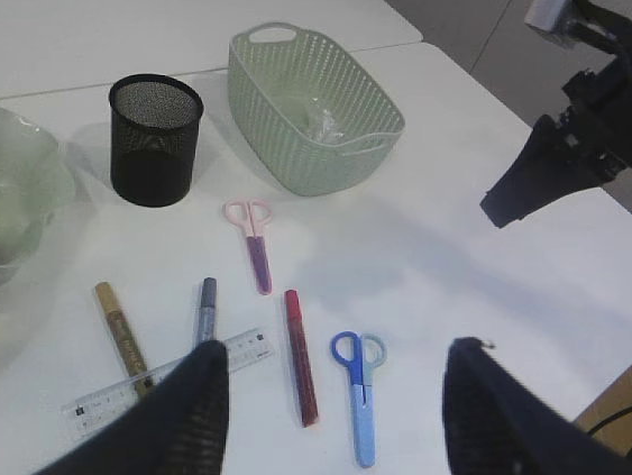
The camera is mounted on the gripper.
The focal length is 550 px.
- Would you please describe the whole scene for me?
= Two pairs of scissors, one pink and one blue, lie among several pen-like items in different colours. A black cylindrical holder and a pale green basket stand behind them, with part of another greenish container at the left edge. Dark gripper parts are visible in the blurry foreground and at the upper right.
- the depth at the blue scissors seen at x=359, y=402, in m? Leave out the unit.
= 0.476
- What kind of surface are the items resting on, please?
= They are resting on a plain white tabletop.
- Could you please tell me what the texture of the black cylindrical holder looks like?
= The black holder has a fine mesh texture.
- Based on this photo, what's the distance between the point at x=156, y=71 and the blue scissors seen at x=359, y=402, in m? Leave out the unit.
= 0.476
